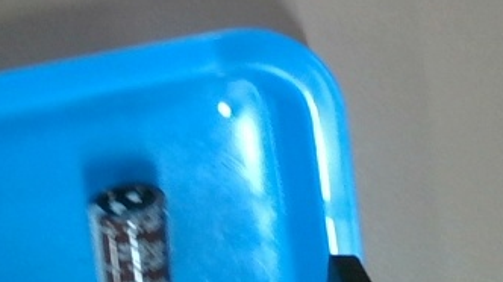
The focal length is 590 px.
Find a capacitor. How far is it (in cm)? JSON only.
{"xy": [132, 256], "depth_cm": 21.8}
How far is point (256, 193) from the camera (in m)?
0.242
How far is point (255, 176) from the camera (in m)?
0.240
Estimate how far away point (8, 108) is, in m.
0.199
